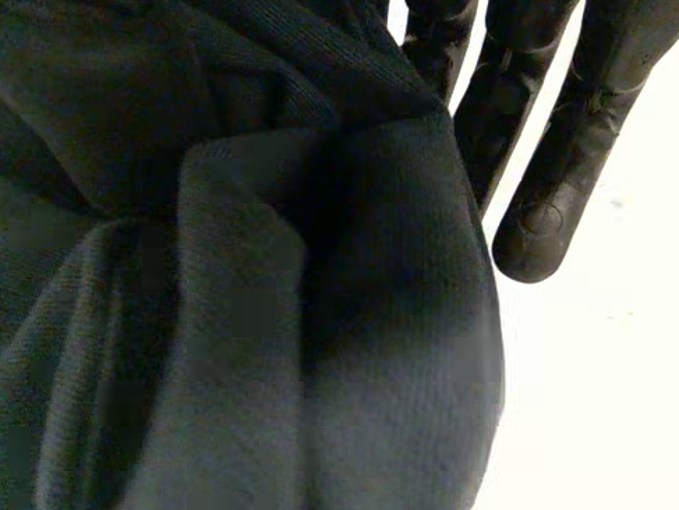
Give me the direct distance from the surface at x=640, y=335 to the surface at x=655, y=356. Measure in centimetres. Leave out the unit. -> 2.5
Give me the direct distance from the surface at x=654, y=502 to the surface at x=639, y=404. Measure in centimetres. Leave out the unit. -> 14.7
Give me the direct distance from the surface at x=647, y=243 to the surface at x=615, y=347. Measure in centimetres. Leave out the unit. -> 11.2
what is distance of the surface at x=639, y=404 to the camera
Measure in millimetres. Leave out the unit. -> 541
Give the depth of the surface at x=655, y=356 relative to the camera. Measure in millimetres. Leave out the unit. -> 534
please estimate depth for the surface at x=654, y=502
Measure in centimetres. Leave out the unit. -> 41.3
